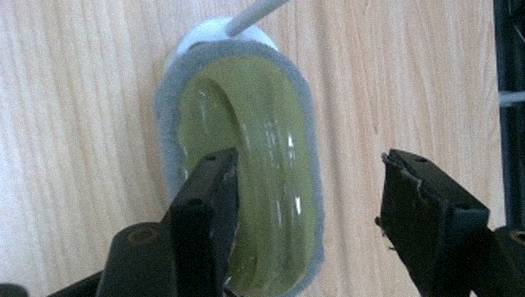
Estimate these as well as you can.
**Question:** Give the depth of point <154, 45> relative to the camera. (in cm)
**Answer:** 18.8 cm.

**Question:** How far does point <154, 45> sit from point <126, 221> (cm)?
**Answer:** 9.4 cm.

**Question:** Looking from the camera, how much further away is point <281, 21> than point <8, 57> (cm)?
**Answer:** 6.8 cm.

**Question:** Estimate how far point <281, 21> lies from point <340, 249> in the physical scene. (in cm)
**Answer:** 16.6 cm.

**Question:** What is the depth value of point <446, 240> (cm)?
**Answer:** 7.2 cm.

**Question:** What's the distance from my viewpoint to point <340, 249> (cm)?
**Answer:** 25.2 cm.

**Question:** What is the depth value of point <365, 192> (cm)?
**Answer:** 26.3 cm.

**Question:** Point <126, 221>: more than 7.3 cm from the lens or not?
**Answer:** Yes.

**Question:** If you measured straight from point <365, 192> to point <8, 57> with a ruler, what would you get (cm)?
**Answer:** 23.2 cm.

